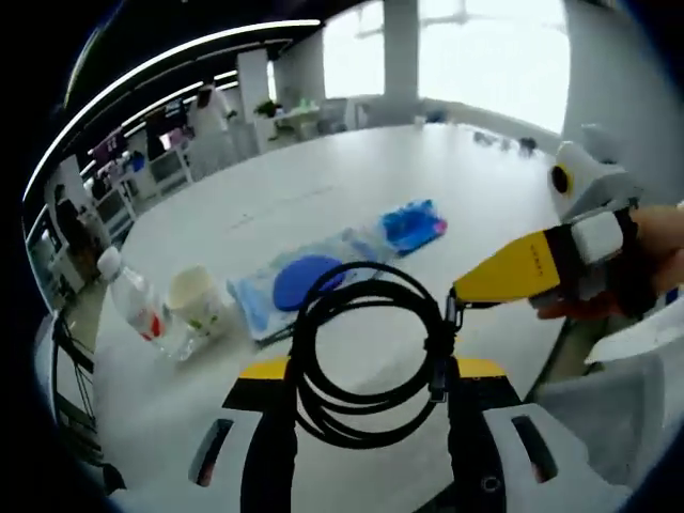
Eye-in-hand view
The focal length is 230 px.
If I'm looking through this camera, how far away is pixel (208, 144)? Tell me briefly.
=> Pixel (208, 144) is at a depth of 94.6 centimeters.
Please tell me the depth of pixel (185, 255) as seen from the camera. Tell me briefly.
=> The scene depth at pixel (185, 255) is 38.3 centimeters.
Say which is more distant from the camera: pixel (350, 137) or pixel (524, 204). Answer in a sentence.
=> From the camera's viewpoint, the farther of pixel (350, 137) and pixel (524, 204) is pixel (350, 137).
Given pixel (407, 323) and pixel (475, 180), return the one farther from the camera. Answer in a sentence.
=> Between pixel (475, 180) and pixel (407, 323), the one that lies farther from the camera is pixel (475, 180).
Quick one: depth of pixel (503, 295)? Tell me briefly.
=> The scene depth at pixel (503, 295) is 8.9 centimeters.
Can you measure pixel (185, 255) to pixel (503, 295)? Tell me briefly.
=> Straight-line distance, pixel (185, 255) to pixel (503, 295): 54.2 centimeters.
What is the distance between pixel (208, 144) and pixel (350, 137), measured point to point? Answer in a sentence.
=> The real-world distance between pixel (208, 144) and pixel (350, 137) is approximately 82.8 centimeters.
